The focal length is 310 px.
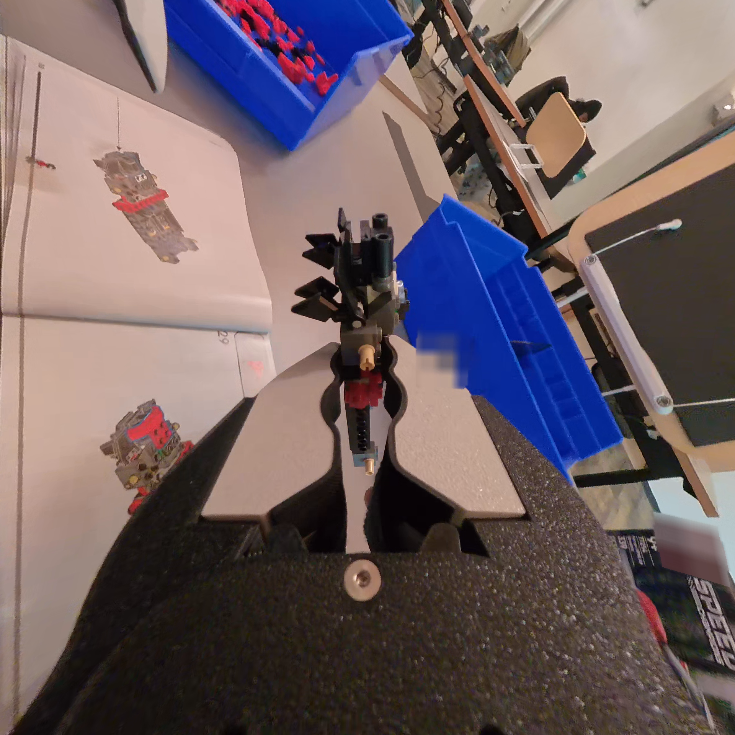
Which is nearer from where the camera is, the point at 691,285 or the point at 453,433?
the point at 453,433

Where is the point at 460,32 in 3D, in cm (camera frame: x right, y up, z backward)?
(53.7, 193.6, -178.3)

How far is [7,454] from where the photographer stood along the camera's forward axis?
12.5cm

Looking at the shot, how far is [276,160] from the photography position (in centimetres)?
30.9

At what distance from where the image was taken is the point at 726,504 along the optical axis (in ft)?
8.969

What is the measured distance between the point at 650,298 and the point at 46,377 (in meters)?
0.546

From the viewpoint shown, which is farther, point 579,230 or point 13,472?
point 579,230

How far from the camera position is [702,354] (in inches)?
13.56

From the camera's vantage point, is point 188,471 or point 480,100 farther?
point 480,100

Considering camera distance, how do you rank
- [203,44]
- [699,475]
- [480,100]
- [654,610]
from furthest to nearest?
[480,100], [699,475], [654,610], [203,44]

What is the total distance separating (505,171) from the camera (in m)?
1.744

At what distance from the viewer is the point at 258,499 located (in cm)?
6.6

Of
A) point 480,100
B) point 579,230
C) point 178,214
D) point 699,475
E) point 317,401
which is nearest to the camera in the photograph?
point 317,401

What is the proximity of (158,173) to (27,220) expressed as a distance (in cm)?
9.0

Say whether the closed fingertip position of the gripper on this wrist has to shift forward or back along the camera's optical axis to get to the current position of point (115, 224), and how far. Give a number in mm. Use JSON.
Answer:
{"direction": "forward", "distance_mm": 39}

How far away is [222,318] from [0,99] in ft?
0.530

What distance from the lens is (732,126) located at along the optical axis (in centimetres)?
99.7

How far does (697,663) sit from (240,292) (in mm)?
522

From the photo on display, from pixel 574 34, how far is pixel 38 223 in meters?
6.228

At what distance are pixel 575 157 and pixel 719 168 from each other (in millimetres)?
2556

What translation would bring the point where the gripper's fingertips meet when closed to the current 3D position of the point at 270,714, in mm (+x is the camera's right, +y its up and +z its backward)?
(-11, -52, 106)

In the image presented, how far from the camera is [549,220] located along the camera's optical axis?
1677mm

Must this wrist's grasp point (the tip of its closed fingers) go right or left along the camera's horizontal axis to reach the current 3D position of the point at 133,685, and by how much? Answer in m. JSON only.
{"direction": "left", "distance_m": 0.029}

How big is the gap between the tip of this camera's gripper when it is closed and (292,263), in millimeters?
165

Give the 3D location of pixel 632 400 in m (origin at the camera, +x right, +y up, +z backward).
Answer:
(1.168, -0.144, -1.356)

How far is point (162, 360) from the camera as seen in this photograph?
175 millimetres

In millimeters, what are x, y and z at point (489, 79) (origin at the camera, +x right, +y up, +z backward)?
(721, 1707, -1829)
